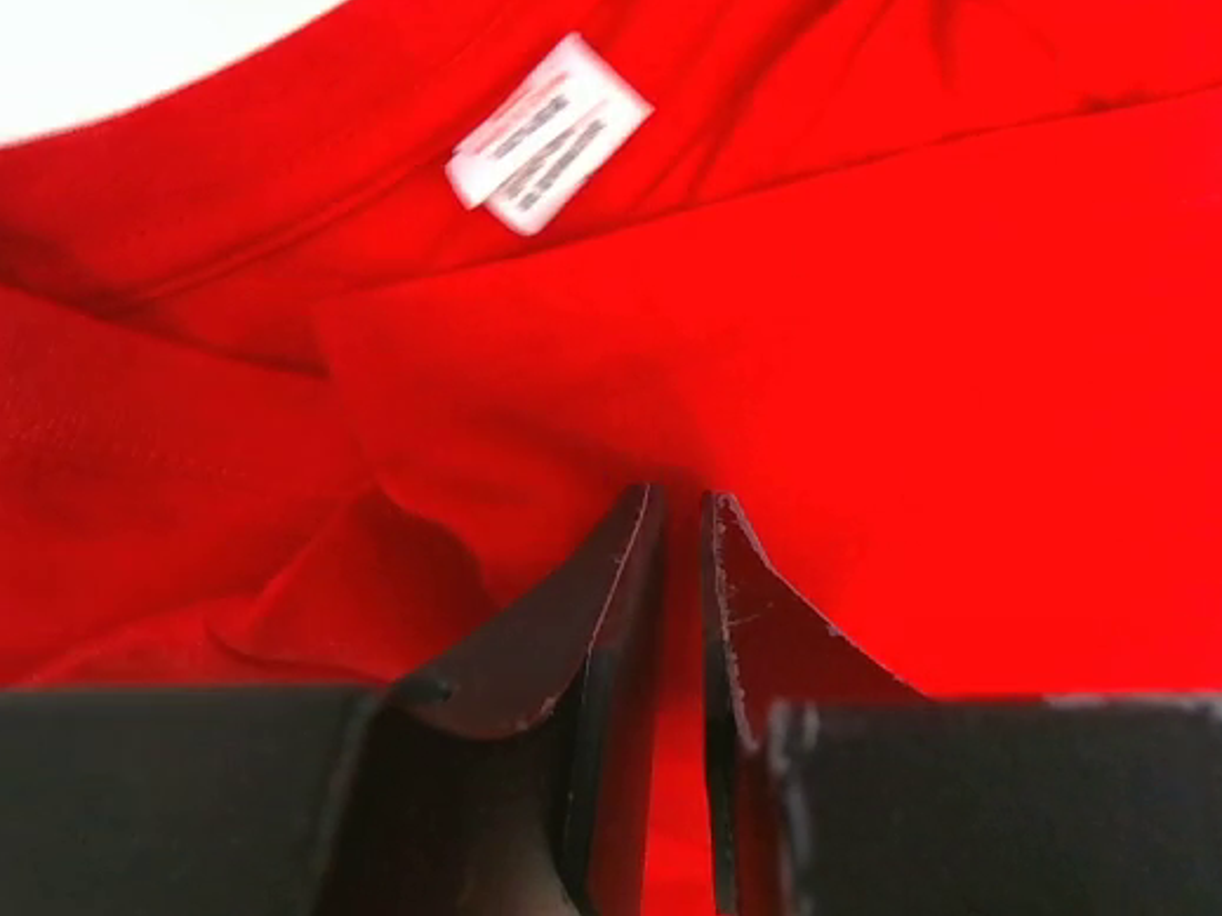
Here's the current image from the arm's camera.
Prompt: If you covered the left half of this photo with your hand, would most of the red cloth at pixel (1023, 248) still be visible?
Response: yes

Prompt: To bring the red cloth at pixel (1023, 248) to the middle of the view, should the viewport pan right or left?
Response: right

